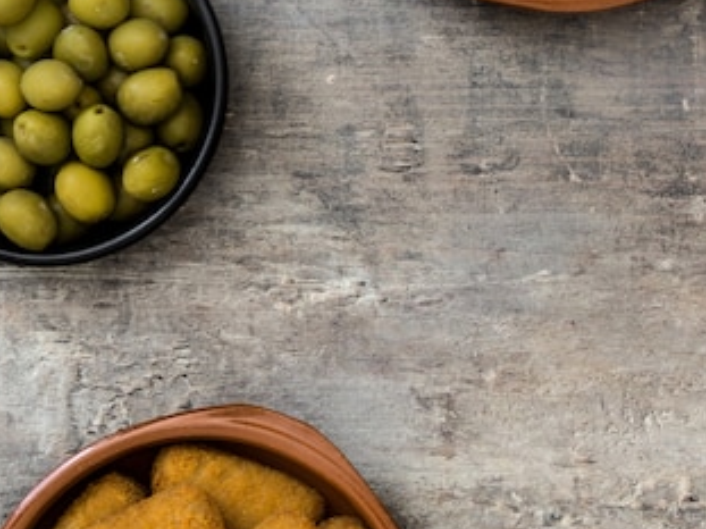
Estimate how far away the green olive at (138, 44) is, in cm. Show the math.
Edges: (107, 44), (169, 44)
Actual span ≈ 2.1 cm
Apparent span = 169 - 107 = 62 px
Focal length ≈ 2840 px
Depth = focal length · actual span / apparent span = 2840 · 2.1 / 62 = 96.2 cm
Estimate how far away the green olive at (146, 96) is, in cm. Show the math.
Edges: (116, 96), (183, 96)
Actual span ≈ 2.3 cm
Apparent span = 183 - 116 = 67 px
Depth = focal length · actual span / apparent span = 2840 · 2.3 / 67 = 97.5 cm
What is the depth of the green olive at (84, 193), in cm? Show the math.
Edges: (54, 193), (115, 193)
Actual span ≈ 2.1 cm
Apparent span = 115 - 54 = 61 px
Depth = focal length · actual span / apparent span = 2840 · 2.1 / 61 = 97.8 cm
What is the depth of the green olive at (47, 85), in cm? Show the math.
Edges: (19, 85), (83, 85)
Actual span ≈ 2.1 cm
Apparent span = 83 - 19 = 64 px
Depth = focal length · actual span / apparent span = 2840 · 2.1 / 64 = 93.2 cm
